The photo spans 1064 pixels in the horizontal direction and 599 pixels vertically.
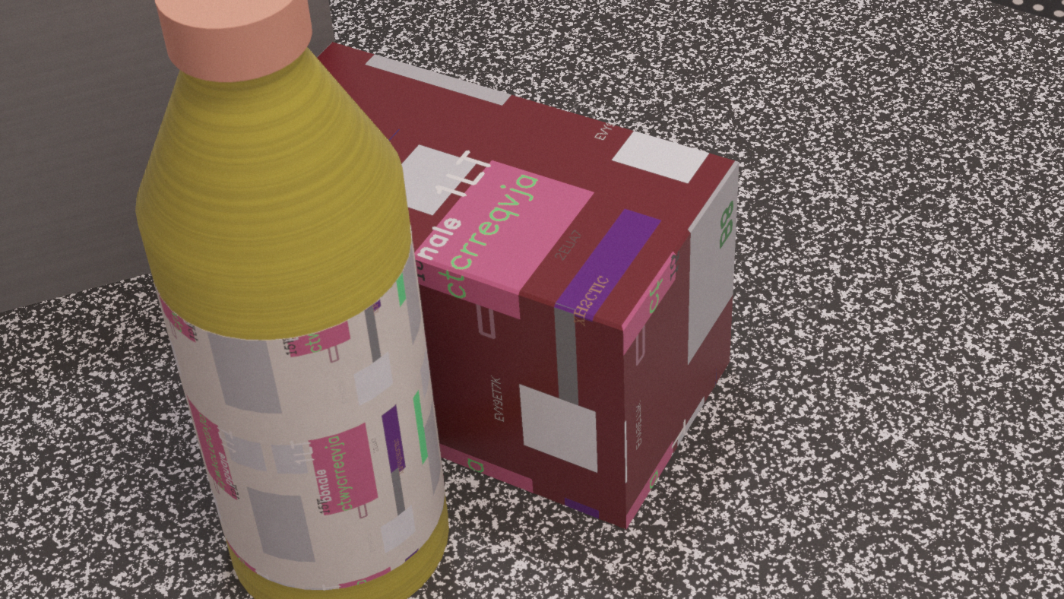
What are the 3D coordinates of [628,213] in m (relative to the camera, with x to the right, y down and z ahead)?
(0.025, -0.022, 0.442)

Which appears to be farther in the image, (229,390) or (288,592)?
(288,592)

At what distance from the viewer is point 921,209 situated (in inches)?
21.80

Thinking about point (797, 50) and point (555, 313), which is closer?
point (555, 313)

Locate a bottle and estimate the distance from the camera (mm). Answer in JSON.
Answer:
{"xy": [292, 309], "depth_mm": 370}

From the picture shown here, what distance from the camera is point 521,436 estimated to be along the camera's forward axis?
462mm

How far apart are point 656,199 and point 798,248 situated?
11.2 cm

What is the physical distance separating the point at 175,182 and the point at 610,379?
12.3cm

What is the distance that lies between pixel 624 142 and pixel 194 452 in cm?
15.2

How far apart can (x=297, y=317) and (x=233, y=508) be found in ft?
0.254

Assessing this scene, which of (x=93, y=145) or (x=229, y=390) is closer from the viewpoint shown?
(x=229, y=390)

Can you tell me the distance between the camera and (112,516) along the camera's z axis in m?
0.479

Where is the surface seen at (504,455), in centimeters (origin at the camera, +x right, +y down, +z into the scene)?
(-0.8, 4.3, 47.2)

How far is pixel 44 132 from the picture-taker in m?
0.502

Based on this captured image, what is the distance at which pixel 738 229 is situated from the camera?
0.551 metres

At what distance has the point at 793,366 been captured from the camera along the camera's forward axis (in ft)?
1.665

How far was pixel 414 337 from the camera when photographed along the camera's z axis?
0.406m

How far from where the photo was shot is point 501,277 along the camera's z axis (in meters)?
0.427
